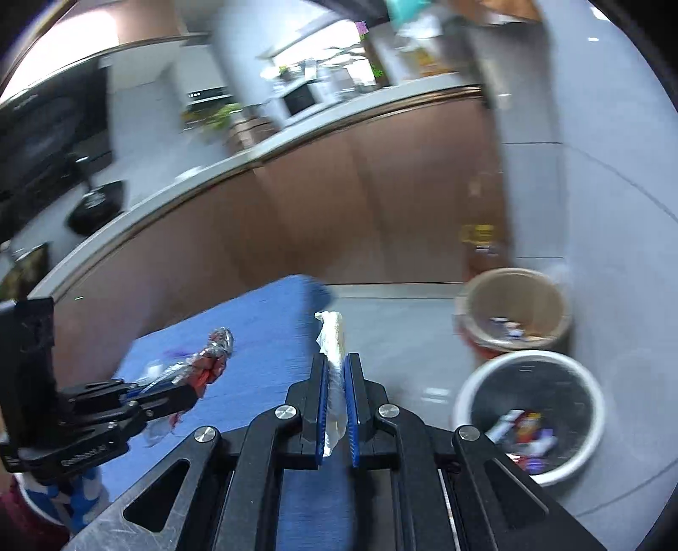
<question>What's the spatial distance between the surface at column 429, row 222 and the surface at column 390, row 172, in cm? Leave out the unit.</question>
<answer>21</answer>
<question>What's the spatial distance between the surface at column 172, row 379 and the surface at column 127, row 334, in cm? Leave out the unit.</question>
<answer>67</answer>
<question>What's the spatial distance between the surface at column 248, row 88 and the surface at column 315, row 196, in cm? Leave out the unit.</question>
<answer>110</answer>
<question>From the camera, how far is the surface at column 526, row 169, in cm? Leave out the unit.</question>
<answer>42</answer>
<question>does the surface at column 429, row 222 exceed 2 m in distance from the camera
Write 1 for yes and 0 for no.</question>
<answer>0</answer>
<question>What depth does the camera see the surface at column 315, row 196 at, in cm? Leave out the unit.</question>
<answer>95</answer>
